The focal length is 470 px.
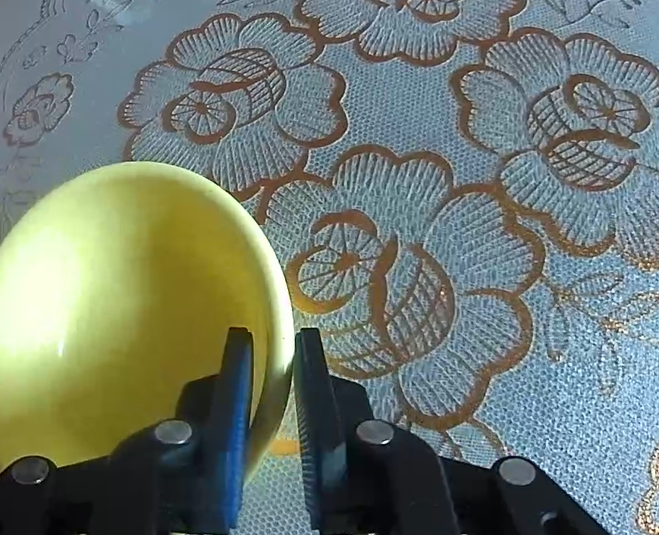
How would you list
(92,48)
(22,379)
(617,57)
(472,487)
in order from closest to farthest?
(472,487), (22,379), (617,57), (92,48)

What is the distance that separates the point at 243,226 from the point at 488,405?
0.302ft

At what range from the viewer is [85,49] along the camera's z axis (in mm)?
236

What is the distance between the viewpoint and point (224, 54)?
0.677ft

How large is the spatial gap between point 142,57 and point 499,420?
0.239 meters

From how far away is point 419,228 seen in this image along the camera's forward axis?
0.159m

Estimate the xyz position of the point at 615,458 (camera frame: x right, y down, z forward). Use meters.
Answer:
(0.094, 0.063, 0.121)

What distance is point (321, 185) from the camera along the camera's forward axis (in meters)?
0.172

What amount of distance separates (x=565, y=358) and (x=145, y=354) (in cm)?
14.0

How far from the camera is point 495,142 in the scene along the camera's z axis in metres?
0.164

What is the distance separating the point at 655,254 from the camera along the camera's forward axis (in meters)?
0.138

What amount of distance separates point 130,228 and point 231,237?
0.044 metres

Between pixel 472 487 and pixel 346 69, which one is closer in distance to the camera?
pixel 472 487

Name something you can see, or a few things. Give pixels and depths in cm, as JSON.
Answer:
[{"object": "yellow bowl", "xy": [108, 303], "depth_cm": 15.1}]

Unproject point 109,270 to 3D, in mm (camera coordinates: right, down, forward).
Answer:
(-76, 2, 150)

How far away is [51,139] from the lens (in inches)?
8.37

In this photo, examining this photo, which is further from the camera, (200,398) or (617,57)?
(617,57)

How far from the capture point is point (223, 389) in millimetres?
93
